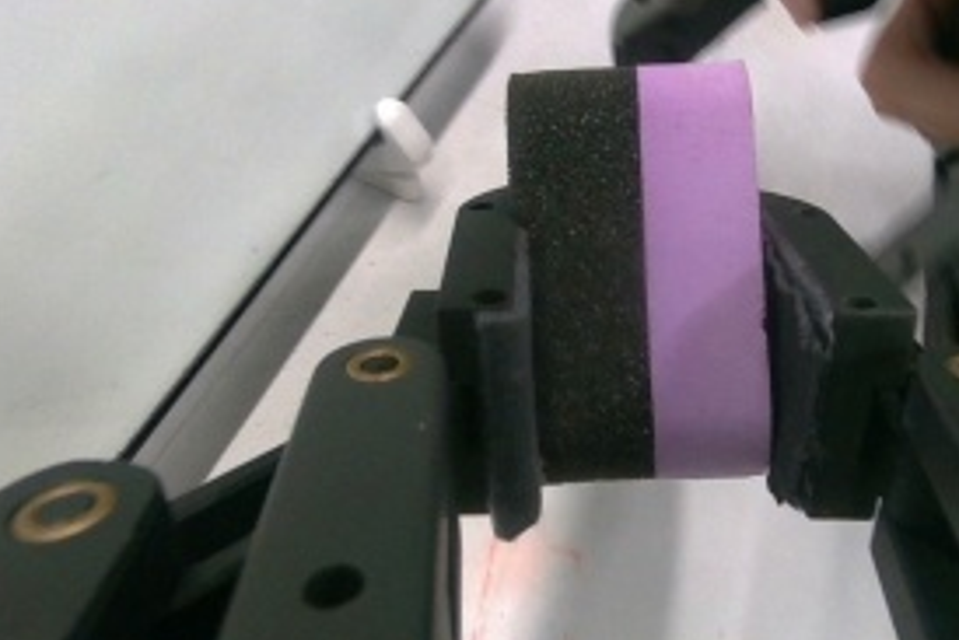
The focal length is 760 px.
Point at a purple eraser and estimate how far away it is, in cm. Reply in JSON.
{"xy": [698, 162], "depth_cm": 10.7}
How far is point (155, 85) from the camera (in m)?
0.172
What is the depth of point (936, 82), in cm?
18.8
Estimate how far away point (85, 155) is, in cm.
15.9
